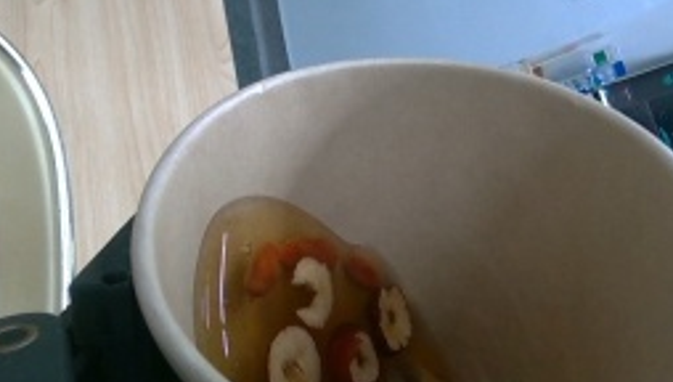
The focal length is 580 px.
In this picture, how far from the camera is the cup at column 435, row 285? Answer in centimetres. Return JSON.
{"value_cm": 12.8}
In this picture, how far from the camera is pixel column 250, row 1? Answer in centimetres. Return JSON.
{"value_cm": 174.8}
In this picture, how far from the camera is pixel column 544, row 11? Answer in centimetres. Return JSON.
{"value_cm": 135.5}
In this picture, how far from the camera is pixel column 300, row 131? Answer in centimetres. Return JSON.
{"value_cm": 10.2}
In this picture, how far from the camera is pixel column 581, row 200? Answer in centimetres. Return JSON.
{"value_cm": 9.4}
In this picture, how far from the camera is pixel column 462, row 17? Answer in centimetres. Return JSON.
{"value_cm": 145.8}
